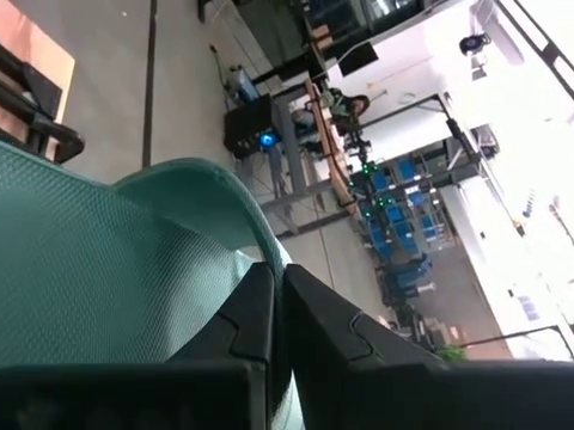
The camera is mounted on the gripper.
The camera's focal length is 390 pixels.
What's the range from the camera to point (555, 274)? Close to 4.6 m.
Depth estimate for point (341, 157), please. It's roughly 3.5 m from the lens.
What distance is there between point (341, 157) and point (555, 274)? Roughly 3.0 m.
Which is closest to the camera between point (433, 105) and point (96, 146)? Point (96, 146), it seems.
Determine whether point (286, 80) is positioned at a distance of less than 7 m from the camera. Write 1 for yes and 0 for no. 1
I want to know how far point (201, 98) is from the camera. Close to 3.3 m.
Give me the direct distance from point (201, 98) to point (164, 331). Just about 3.4 m.
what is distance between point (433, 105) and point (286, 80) The distance is about 1.5 m.
